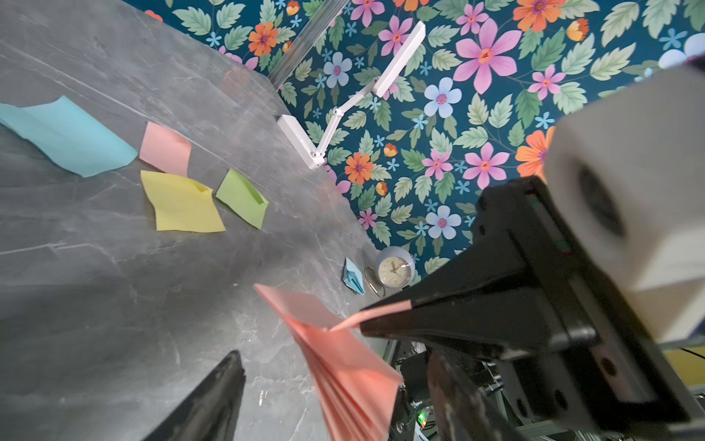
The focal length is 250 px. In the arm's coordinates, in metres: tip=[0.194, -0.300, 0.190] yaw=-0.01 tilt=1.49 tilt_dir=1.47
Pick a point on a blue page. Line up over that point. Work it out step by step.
Blue page: at (57, 126)
Going straight down, the gripper lands at: (317, 374)
Gap right in the picture ≈ -0.209 m
Gap up in the picture ≈ 0.186 m
Picture right, in the arm's axes = (cos(yaw), sin(yaw)) = (cos(-0.01), sin(-0.01)) = (1.000, -0.010)
Picture up, in the arm's axes = (-sin(yaw), cos(yaw)) = (0.010, 1.000)
Move = gap right × picture right + gap up × picture up = -0.209 × (1.000, -0.010) + 0.186 × (0.010, 1.000) = (-0.207, 0.188) m
Target = tip + move = (0.194, -0.300) + (-0.207, 0.188) = (-0.013, -0.112) m
Distance to move = √((-0.207)² + 0.188²) = 0.280 m
Already lined up (within 0.02 m)? 0.280 ≥ 0.02, so no
